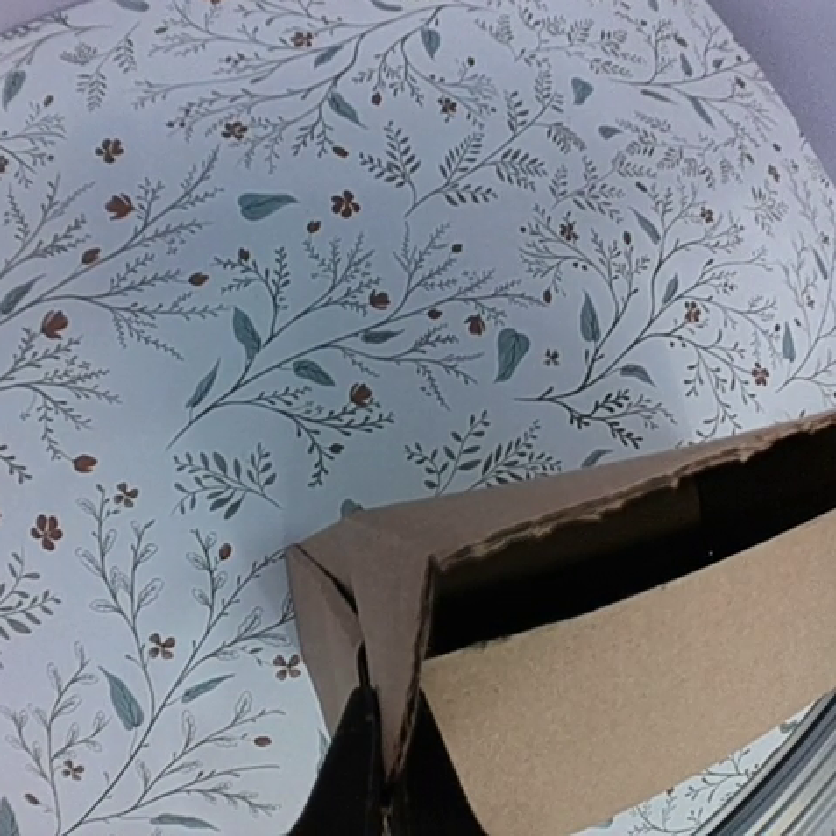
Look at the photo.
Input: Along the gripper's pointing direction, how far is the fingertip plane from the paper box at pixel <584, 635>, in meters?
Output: The remaining forward travel before the fingers are even with the paper box at pixel <584, 635> is 0.020 meters.
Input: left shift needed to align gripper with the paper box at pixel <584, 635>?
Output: no
